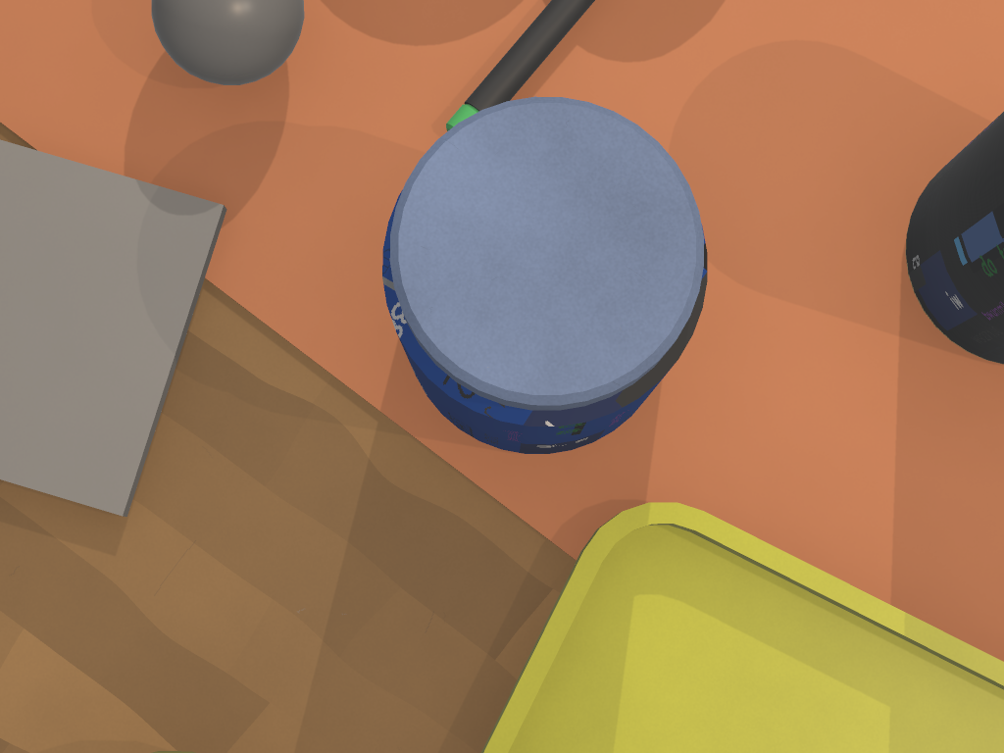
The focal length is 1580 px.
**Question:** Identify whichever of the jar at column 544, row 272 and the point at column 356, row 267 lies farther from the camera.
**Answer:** point at column 356, row 267

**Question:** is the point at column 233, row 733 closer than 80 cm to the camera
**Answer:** Yes

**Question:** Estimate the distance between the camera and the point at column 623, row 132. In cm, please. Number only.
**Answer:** 35.3

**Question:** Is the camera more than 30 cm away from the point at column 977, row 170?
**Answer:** Yes

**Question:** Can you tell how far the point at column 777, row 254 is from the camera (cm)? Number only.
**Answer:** 46.1

